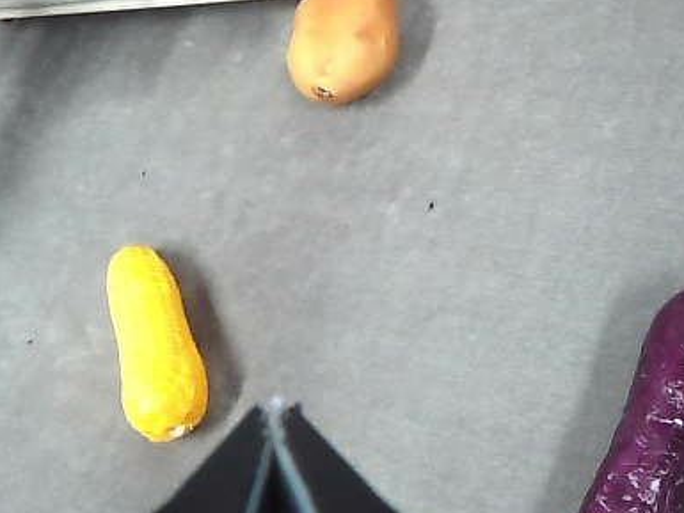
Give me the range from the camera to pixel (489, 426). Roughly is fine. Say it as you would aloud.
three hundred seventy-six millimetres
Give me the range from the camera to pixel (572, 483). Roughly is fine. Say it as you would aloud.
three hundred fifty-two millimetres
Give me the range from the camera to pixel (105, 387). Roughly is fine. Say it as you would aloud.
four hundred seventy-two millimetres
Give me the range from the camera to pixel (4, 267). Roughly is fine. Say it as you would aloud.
five hundred fifty-seven millimetres
